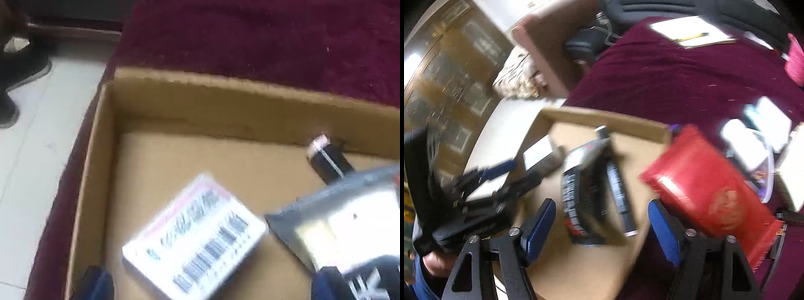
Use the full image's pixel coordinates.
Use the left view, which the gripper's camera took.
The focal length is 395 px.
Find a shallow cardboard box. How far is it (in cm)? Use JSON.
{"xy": [215, 117], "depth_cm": 19.5}
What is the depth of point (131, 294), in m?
0.162
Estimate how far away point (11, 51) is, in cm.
111.4
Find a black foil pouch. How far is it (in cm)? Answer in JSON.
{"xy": [369, 232], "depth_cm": 14.9}
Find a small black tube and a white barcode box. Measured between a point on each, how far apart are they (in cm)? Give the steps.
Small black tube: pixel (327, 158), depth ~ 20.1 cm
White barcode box: pixel (196, 245), depth ~ 14.1 cm
Difference across the image ~ 7.4 cm
Depth difference = 20.1 - 14.1 = 6.0 cm
Straight-line distance = sqrt(difference across the image**2 + depth difference**2) = sqrt(7.4**2 + 6.0**2) = 9.5 cm
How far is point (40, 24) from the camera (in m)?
1.039
